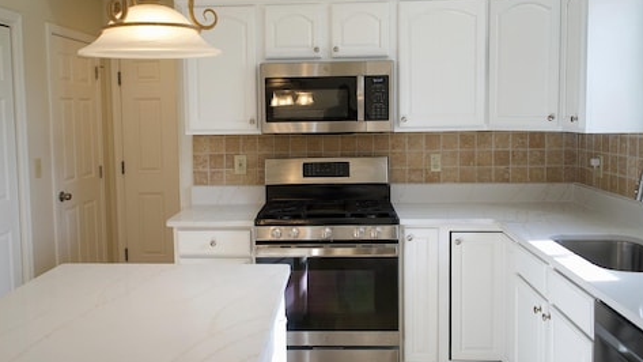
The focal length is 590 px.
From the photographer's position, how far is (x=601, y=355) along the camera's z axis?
1.87 m

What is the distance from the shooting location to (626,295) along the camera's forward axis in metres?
1.76

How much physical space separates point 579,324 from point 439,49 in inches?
64.2

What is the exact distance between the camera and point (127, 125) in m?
4.44

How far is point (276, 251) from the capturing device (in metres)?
2.97

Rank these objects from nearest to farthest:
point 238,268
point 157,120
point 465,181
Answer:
point 238,268
point 465,181
point 157,120

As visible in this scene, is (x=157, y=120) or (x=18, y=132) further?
(x=157, y=120)

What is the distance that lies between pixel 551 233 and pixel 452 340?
2.67 feet

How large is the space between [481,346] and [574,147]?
50.2 inches

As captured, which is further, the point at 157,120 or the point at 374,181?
the point at 157,120

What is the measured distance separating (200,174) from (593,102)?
2.12 meters

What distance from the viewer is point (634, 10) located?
248 centimetres

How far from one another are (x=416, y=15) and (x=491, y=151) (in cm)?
93

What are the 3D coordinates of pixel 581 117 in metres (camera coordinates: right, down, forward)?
(1.13, -0.28, 2.65)

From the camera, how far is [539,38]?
294cm

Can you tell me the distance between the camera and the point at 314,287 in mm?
2986

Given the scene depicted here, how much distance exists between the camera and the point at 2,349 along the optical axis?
52.1 inches

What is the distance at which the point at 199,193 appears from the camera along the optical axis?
352 centimetres

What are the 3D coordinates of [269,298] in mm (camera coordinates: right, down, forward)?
(-148, 334, 1692)

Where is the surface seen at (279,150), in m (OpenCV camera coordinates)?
(-0.25, -0.18, 3.48)

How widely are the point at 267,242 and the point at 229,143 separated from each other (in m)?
0.80

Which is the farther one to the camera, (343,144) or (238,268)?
(343,144)

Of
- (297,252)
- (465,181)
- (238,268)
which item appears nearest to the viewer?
(238,268)
